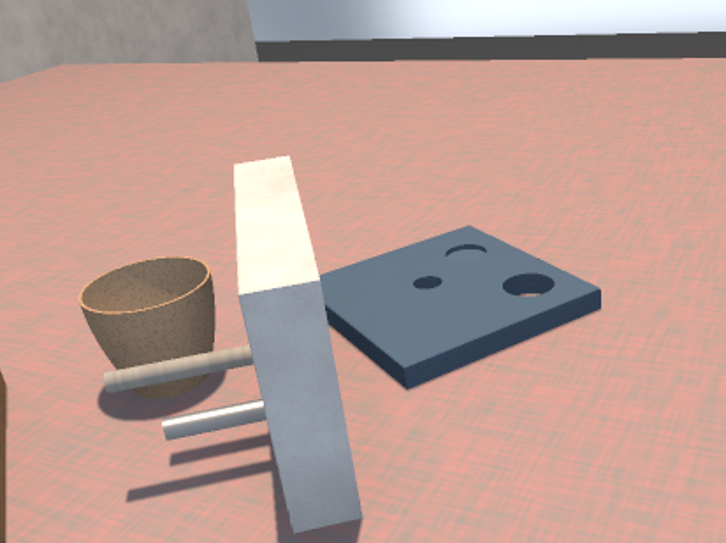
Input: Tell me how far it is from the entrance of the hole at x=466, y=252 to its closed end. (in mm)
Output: 3
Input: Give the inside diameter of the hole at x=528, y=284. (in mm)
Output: 28
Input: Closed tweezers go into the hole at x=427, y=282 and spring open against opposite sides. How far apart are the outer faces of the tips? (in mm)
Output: 16
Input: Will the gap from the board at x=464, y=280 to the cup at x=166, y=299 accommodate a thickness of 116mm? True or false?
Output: false
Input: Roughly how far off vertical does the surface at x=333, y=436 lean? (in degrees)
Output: 0
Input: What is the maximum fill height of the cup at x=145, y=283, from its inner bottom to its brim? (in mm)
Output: 46
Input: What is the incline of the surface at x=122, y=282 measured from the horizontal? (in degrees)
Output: 86
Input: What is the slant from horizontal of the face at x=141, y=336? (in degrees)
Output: 83
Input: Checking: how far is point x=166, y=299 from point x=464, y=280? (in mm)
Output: 158
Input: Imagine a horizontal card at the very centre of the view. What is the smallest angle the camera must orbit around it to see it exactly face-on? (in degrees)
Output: 66
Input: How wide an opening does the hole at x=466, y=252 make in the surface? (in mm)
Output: 24
